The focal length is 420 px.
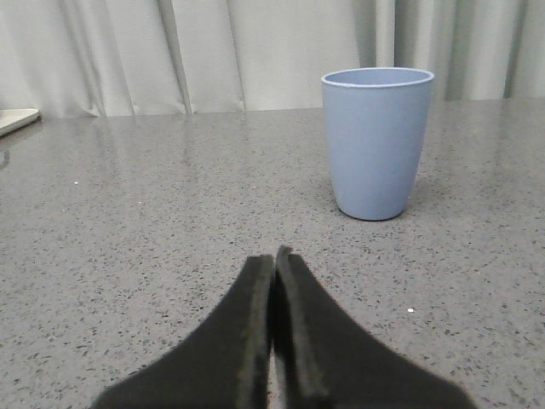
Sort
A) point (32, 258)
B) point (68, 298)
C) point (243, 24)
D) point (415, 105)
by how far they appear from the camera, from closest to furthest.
point (68, 298), point (415, 105), point (32, 258), point (243, 24)

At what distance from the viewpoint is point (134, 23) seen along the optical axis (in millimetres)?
620

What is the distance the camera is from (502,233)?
29.4 centimetres

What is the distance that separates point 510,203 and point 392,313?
0.17 meters

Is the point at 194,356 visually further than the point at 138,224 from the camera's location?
No

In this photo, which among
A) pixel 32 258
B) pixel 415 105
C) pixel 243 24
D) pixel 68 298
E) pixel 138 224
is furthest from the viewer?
pixel 243 24

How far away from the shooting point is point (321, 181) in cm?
39.7

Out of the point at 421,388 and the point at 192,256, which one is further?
the point at 192,256

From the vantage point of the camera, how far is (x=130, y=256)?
0.29m

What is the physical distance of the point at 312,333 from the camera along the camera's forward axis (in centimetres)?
7.6

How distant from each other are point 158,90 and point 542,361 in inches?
24.08

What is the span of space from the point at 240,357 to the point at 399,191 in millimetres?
261

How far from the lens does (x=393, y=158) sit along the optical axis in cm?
29.0

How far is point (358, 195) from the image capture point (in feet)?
1.02

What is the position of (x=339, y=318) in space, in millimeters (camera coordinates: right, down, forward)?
(13, 26, 83)

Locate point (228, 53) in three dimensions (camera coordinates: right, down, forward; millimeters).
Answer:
(-68, -202, 640)

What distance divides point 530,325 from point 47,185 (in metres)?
0.42

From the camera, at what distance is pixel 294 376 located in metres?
0.07

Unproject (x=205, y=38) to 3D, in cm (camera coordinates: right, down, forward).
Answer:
(-10.0, -21.8, 62.3)

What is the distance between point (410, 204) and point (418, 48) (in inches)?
15.83

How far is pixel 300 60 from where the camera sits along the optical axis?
0.65 meters

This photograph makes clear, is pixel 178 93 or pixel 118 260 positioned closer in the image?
pixel 118 260

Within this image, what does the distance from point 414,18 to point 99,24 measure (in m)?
0.48
